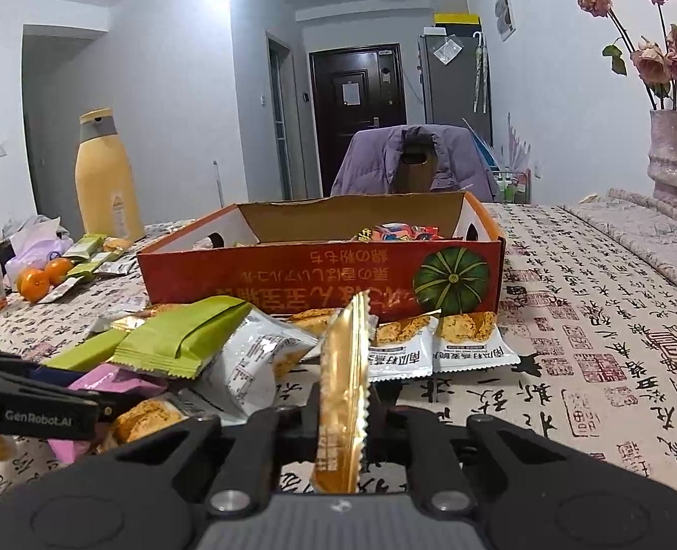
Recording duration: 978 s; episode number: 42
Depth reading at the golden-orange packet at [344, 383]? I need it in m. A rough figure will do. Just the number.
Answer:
0.1
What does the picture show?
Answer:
A black gripper holds a shiny gold packet in front of a red cardboard box and assorted snack packets on a table.
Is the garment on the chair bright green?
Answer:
No, the garment on the chair is purple.
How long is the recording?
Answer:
The recording lasts 978 s.
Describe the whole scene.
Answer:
A table with a cloth covered in printed characters holds an open box, many wrapped snacks, some orange fruit and a tall bottle. A black gripper is in the foreground, with a chair draped in a purple garment behind the table. Further back are white walls, a dark door and a grey fridge-like cabinet, with pink flowers in a vase on the right.
